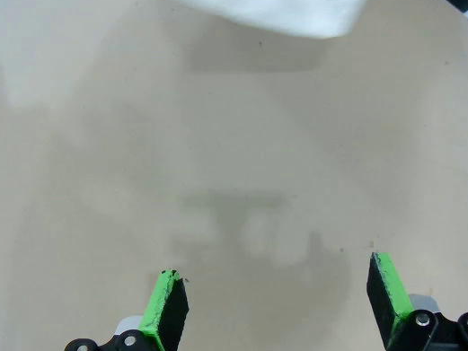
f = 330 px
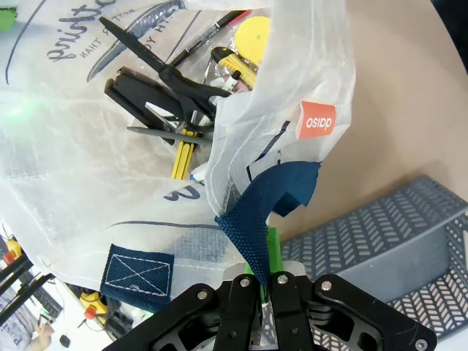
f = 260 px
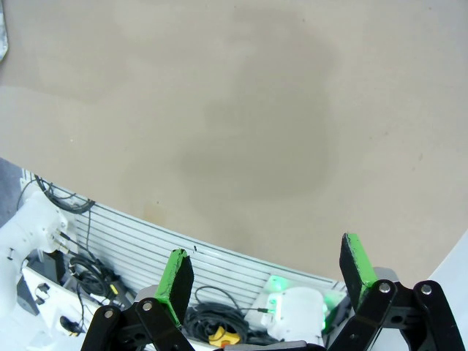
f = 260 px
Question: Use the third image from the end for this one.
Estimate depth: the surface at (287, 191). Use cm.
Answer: 25.6cm

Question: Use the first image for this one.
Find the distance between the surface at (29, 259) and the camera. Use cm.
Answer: 23.8cm

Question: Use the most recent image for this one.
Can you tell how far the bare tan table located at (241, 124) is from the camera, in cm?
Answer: 37.0cm

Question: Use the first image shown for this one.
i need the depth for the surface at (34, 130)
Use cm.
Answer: 25.5cm

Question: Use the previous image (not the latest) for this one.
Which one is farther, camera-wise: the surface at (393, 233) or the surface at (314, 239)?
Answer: the surface at (314, 239)

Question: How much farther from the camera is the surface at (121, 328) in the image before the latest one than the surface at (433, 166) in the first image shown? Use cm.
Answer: 52.8cm

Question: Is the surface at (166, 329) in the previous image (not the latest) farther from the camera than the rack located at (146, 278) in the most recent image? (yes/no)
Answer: no

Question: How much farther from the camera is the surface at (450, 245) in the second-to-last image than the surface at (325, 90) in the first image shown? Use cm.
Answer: 6.3cm

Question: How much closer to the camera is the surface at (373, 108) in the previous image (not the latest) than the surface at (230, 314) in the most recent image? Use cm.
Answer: 45.3cm

